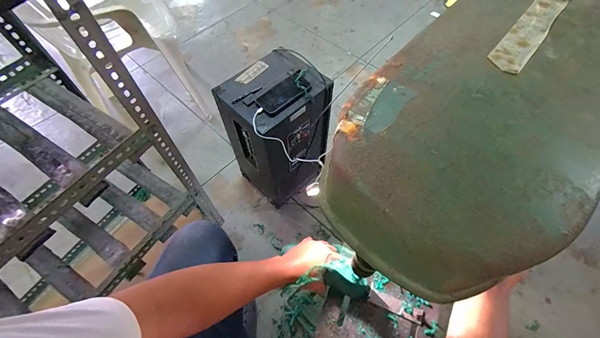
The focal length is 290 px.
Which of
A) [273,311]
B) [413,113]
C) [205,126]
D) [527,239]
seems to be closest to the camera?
[527,239]

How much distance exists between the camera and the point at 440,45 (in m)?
0.224

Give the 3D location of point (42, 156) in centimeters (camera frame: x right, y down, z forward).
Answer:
(-52.5, -2.6, 58.9)

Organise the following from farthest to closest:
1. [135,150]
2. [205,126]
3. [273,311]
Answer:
[205,126], [273,311], [135,150]

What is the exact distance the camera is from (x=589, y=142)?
180 millimetres

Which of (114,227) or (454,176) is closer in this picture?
(454,176)

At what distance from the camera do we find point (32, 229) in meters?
0.470

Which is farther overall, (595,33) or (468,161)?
(595,33)

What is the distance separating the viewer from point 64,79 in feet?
2.535

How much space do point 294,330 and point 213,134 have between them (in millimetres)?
928

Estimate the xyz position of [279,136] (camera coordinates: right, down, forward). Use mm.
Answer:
(-59, -92, 828)

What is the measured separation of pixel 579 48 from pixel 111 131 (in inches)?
28.40

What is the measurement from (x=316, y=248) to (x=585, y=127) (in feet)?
1.665

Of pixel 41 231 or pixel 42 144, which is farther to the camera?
pixel 42 144

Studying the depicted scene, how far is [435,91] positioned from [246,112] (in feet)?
2.301

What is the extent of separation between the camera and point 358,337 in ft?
2.004

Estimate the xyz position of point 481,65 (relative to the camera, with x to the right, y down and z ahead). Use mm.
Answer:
(129, -73, 205)

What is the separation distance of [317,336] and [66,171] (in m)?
0.604

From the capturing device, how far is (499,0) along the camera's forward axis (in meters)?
0.254

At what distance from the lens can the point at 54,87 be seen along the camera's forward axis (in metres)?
0.697

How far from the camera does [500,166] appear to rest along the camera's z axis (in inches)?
6.46

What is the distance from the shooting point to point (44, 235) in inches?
19.19

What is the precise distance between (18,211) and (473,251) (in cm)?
69.8
